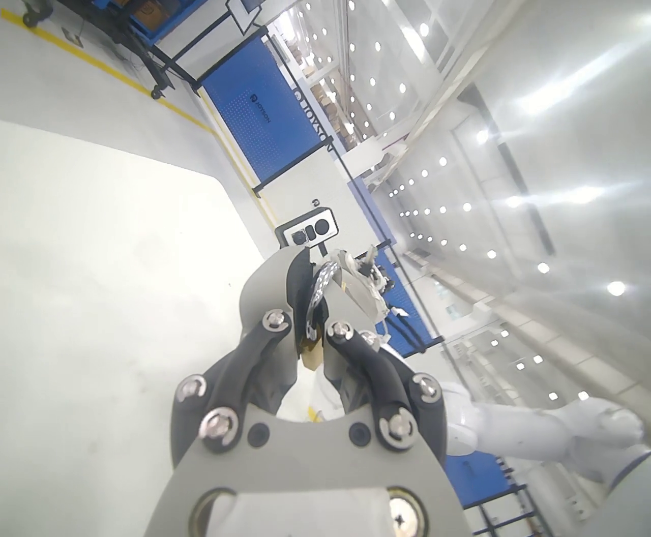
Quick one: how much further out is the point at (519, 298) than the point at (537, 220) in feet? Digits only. 3
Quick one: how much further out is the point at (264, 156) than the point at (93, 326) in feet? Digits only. 9
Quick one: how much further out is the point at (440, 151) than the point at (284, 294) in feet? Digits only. 16
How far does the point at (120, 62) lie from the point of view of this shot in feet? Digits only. 6
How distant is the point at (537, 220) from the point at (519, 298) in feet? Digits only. 6
